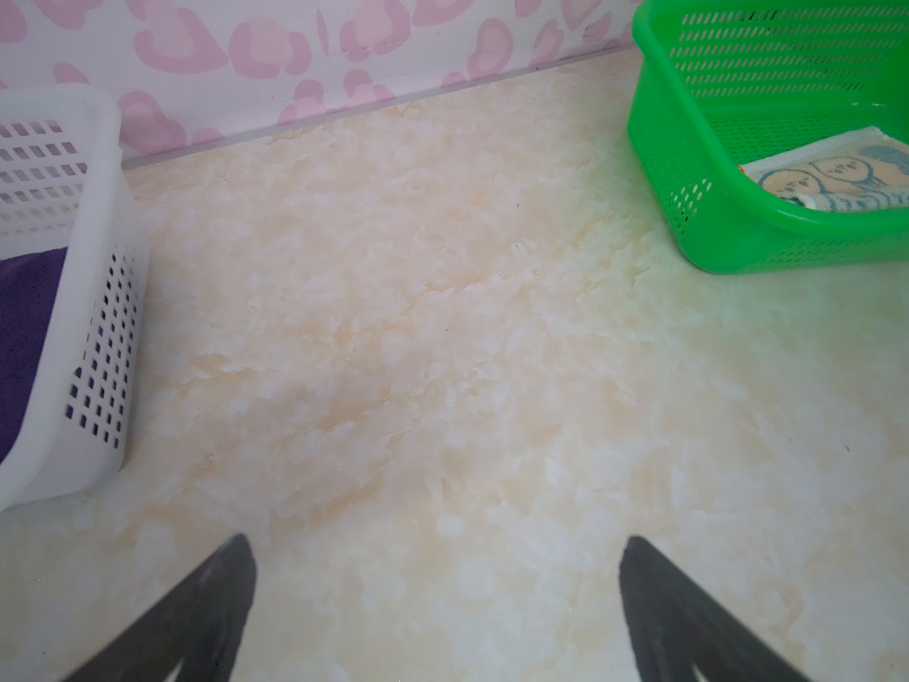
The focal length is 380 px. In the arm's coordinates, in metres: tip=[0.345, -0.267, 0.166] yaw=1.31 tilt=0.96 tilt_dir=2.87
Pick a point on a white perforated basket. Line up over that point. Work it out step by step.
White perforated basket: at (13, 181)
Where the gripper would land: (422, 560)
Gap right in the picture ≈ -0.310 m
Gap up in the picture ≈ 0.237 m
Picture right, in the arm's axes = (cos(yaw), sin(yaw)) = (cos(1.31), sin(1.31)) = (0.258, 0.966)
Picture up, in the arm's axes = (-sin(yaw), cos(yaw)) = (-0.966, 0.258)
Move = gap right × picture right + gap up × picture up = -0.310 × (0.258, 0.966) + 0.237 × (-0.966, 0.258) = (-0.309, -0.238) m
New position = tip + move = (0.345, -0.267) + (-0.309, -0.238) = (0.036, -0.505) m
Distance to move = √((-0.309)² + (-0.238)²) = 0.390 m
Lined up before moving (within 0.02 m)? 0.390 ≥ 0.02, so no
